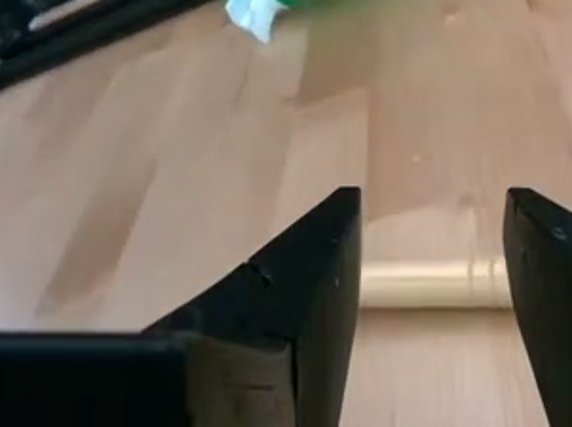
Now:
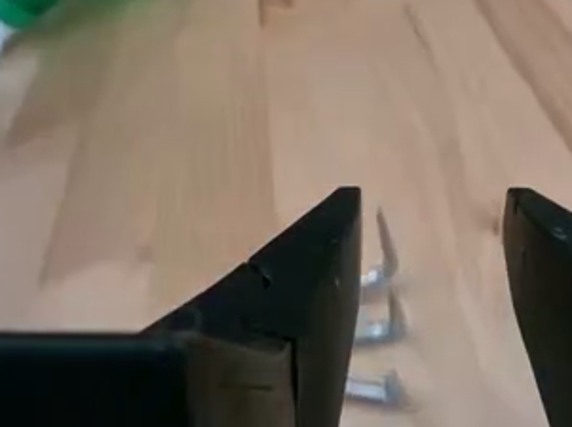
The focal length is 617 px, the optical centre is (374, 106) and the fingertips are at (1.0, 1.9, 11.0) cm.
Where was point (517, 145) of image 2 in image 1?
out of view
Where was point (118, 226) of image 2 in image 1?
[432, 176]
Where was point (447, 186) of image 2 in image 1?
out of view
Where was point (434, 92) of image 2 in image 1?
out of view
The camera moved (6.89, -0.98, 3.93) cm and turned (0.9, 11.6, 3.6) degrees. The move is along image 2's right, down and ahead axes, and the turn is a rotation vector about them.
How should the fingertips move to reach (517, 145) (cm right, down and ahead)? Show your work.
In image 1: out of view, so can't triangulate
Depth ≈ 19.5 cm
Right of the camera = (x − centre x) × depth / focal length = (517 − 374) × 19.5 / 617 = 4.5 cm
Down from the camera = (y − centre y) × depth / focal length = (145 − 106) × 19.5 / 617 = 1.2 cm
From the fingertips = (right, down, depth) − fingertips = (4.5, 1.2, 19.5) − (1.0, 1.9, 11.0) = (3.5, -0.7, 8.5) cm
Is that point where the fingertips would close? no
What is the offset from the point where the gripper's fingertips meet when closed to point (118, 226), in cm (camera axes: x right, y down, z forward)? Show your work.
In image 1: (432, 176)
Lens distortion: small
Corrected for the turn = (432, 176) rotated by (-0.9, -11.6, -3.6) degrees = (311, 186)
Parallax in x = 311 − 118 = 193 px
Pixels from centre = 311 − 374 = -63 px
Depth = (focal length × move right − pixels from centre × move ahead) / parallax = (617 × 6.89 − (-63) × 3.93) / 193 = (4251.13 − (-247.59)) / 193 = 4498.72 / 193 = 23.3 cm
Right of the camera = (x − centre x) × depth / focal length = (118 − 374) × 23.3 / 617 = -9.7 cm
Down from the camera = (y − centre y) × depth / focal length = (226 − 106) × 23.3 / 617 = 4.5 cm
From the fingertips = (right, down, depth) − fingertips = (-9.7, 4.5, 23.3) − (1.0, 1.9, 11.0) = (-10.7, 2.6, 12.3) cm
Is that point where the fingertips would close? no
